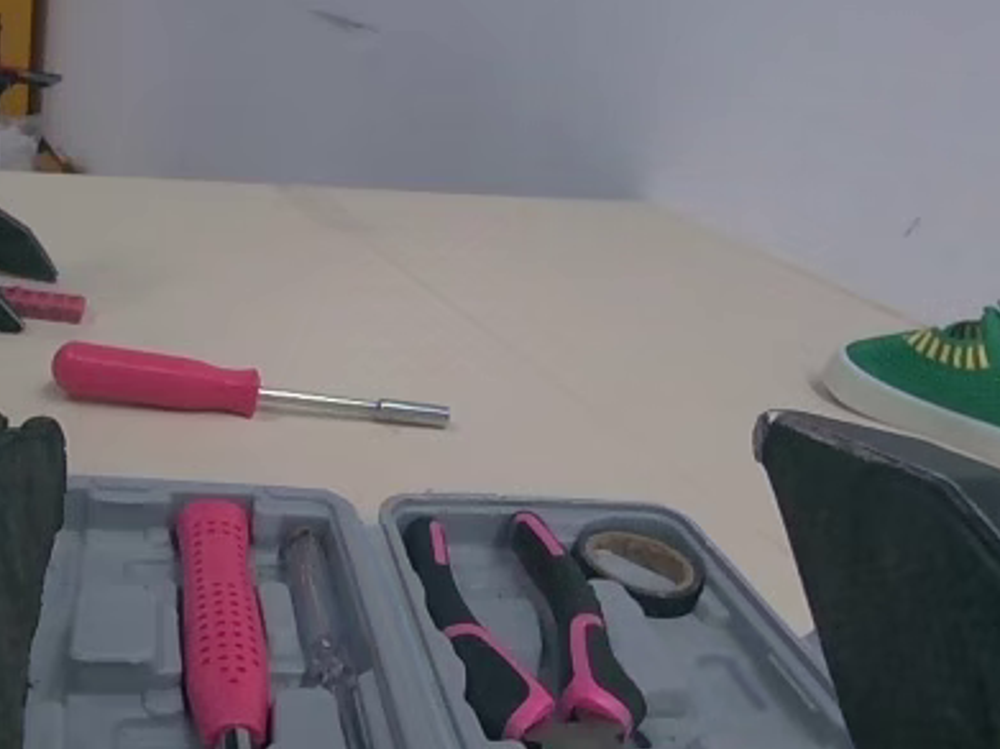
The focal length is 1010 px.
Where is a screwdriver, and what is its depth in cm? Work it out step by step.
Pixel: (95, 371)
Endpoints: (52, 368), (446, 407)
Apparent span = sqrt((446 - 52)^2 + (407 - 368)^2) = 396 px
Physical span ≈ 17.4 cm
Depth = focal length * physical span / apparent span = 1010 * 17.4 / 396 = 44.4 cm
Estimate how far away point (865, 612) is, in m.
0.081
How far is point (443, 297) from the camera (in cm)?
63.4
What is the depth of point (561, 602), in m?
0.312
